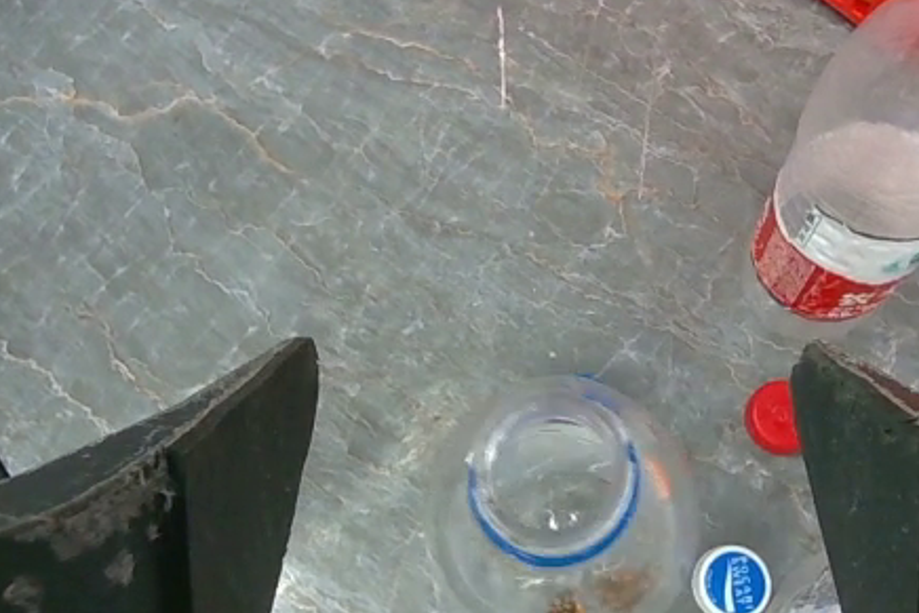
**Question:** left or right of the jaws: the red cap seen at [772, 428]
**Answer:** Right

**Question:** Give the lateral move that would center the gripper on the nearly plain bottle seen at [917, 112]. Give it in m.
**Answer:** Right by 0.100 m

**Question:** Say how far the tool tip is from the blue bottle cap seen at [730, 584]. Give it in m.
**Answer:** 0.225 m

**Question:** how much further does the gripper need to advance to be level with the red cap seen at [772, 428]
Give it in m.
**Answer:** 0.089 m

**Question:** How much more must the gripper move forward for its fingers to be level with the nearly plain bottle seen at [917, 112]? Give it in m.
**Answer:** 0.092 m

